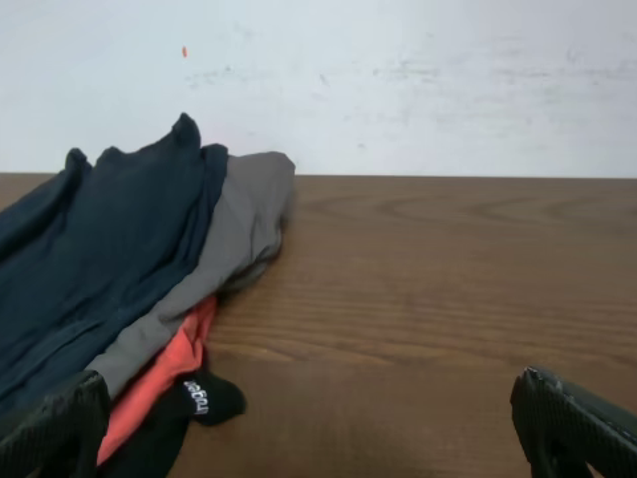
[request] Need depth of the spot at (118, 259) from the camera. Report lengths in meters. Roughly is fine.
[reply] 0.36 meters
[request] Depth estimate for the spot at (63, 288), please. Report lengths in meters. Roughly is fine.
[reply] 0.33 meters
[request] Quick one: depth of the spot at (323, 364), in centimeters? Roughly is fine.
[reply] 32 centimeters
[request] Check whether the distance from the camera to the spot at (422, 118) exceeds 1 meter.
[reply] No
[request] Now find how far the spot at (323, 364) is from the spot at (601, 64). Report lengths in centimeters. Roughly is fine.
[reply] 51 centimeters
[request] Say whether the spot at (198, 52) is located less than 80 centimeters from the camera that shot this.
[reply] Yes
